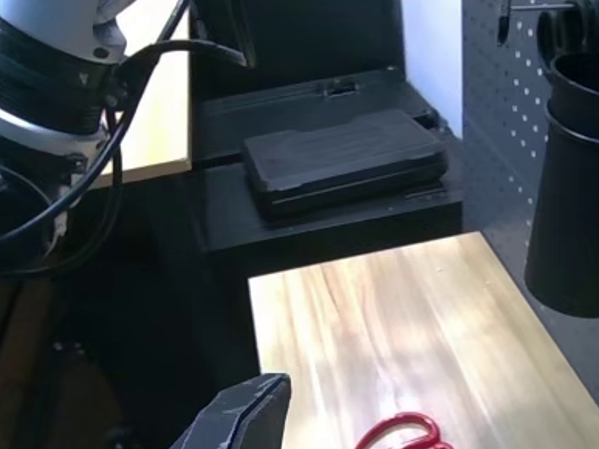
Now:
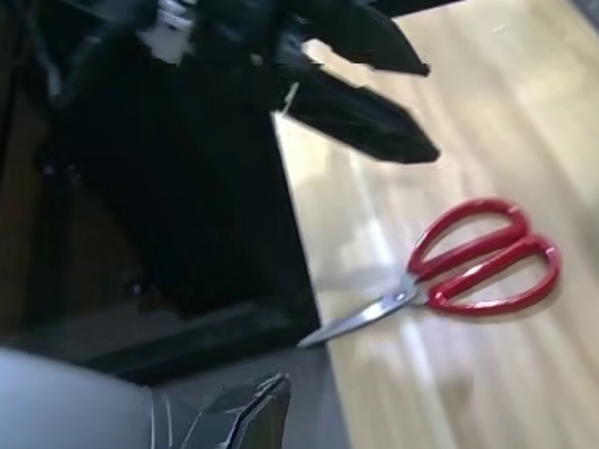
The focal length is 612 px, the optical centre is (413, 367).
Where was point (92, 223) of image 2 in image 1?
[83, 382]
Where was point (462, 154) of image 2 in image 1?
[395, 374]
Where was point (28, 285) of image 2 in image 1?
[15, 437]
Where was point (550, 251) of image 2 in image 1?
out of view
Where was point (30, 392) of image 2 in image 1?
out of view
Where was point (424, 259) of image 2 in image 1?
out of view
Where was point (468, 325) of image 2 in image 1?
out of view
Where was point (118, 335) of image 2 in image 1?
out of view
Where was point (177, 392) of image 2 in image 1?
out of view
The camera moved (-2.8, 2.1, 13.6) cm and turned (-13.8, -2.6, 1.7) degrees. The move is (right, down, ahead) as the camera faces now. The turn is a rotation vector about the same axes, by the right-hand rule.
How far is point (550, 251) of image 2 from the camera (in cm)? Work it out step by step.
Match in image 1: out of view, so can't triangulate
Depth ≈ 38.0 cm
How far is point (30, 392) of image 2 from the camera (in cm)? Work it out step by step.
Match in image 1: out of view, so can't triangulate
Depth ≈ 33.8 cm
